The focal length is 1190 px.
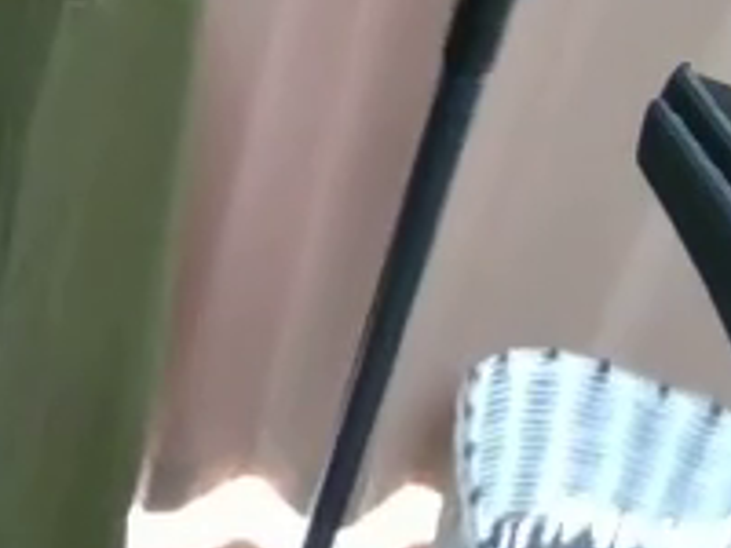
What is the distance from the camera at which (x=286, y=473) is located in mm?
1282

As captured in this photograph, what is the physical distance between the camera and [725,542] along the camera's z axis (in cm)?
93.9

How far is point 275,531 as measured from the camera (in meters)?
1.284

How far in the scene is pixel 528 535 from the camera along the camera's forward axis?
3.129 feet
